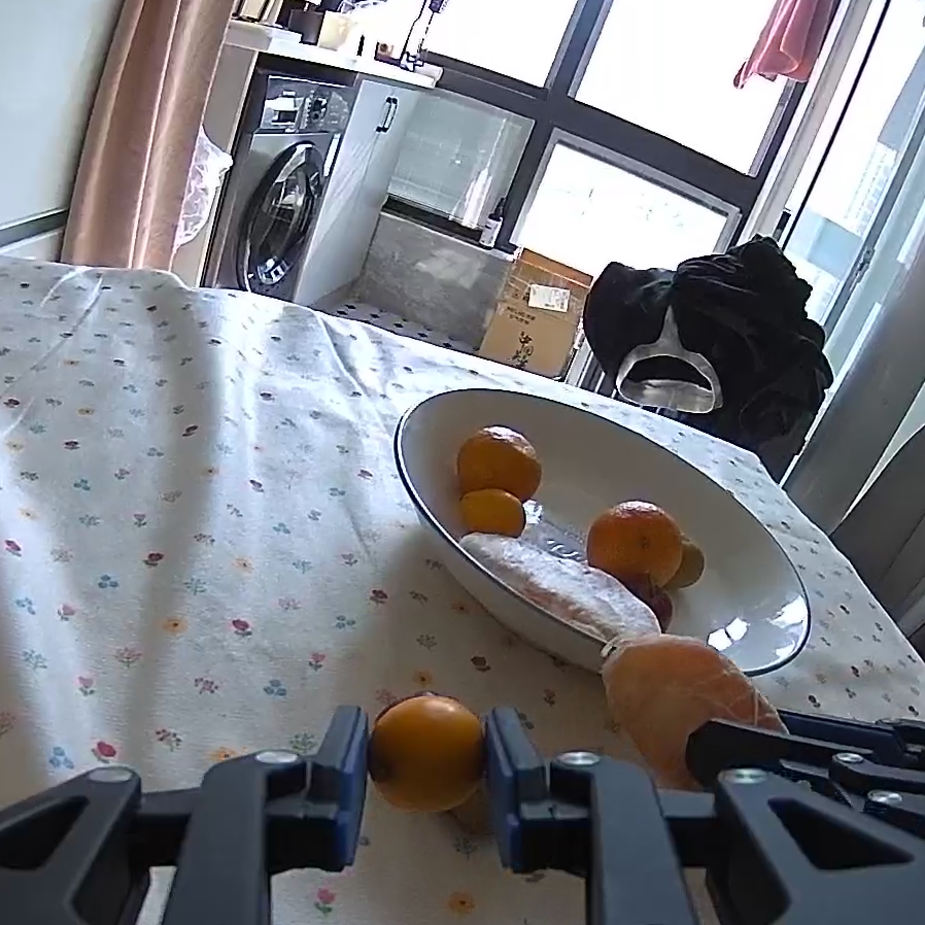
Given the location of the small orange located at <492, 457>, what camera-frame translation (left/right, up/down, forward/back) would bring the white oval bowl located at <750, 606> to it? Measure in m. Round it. 0.13 meters left; 0.07 meters up; 0.00 meters back
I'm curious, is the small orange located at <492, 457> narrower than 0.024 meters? No
